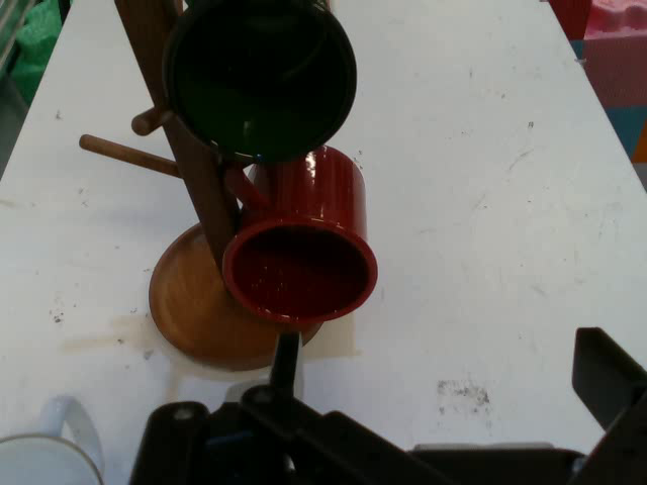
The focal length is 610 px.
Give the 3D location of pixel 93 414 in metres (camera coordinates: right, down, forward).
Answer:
(-0.166, 0.125, 0.445)

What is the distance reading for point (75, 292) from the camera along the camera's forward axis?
0.52m

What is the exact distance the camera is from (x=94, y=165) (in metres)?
0.62

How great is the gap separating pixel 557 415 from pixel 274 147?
0.26m

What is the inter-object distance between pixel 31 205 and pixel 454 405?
0.43 meters

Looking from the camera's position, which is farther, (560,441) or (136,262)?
(136,262)

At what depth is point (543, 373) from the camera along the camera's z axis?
1.386 ft

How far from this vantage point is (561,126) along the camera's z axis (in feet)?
1.88

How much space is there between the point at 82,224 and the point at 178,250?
11.7 centimetres

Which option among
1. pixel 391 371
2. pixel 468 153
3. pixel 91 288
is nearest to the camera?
pixel 391 371

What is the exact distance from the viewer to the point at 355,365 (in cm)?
44.4

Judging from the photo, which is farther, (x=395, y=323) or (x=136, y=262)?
(x=136, y=262)

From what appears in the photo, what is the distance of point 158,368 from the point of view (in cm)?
46.3

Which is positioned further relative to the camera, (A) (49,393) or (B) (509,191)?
(B) (509,191)

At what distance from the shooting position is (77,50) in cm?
75.6

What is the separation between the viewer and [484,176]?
21.51 inches

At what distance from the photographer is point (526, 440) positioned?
396 mm

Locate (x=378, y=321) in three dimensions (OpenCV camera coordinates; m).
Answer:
(0.041, 0.061, 0.464)

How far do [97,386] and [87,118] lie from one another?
1.079ft

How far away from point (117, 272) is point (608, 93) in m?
0.96

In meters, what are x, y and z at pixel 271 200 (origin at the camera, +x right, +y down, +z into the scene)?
(-0.033, -0.026, 0.381)

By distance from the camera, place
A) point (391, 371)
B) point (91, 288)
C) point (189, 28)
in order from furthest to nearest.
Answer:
point (91, 288), point (391, 371), point (189, 28)

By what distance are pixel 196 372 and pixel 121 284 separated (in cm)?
11.4
